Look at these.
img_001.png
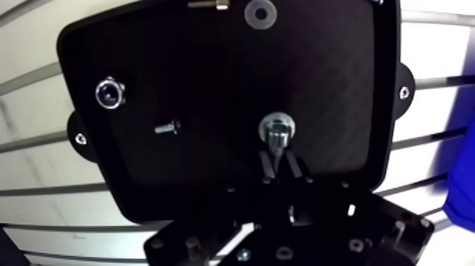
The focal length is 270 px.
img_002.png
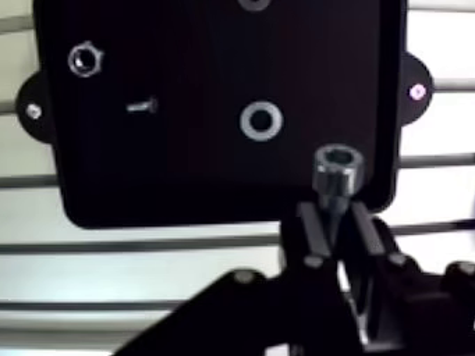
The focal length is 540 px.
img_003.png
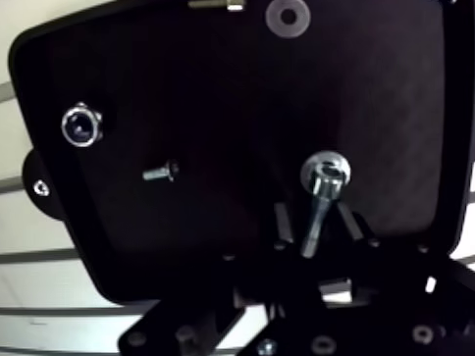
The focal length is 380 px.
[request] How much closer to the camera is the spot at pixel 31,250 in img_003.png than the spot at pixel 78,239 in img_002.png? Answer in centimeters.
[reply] 13.6cm
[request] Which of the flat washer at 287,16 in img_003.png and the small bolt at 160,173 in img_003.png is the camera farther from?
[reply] the small bolt
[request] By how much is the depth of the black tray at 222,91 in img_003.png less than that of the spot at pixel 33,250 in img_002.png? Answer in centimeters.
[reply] 19.2cm
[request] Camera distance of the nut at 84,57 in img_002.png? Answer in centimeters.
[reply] about 28.0cm
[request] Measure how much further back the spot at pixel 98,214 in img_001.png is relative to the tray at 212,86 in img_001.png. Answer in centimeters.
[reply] about 6.0cm
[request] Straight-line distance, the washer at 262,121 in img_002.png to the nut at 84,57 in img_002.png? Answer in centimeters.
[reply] about 10.7cm
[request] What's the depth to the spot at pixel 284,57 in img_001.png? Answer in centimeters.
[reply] about 14.9cm
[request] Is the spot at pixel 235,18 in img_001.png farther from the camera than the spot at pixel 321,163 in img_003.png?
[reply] no
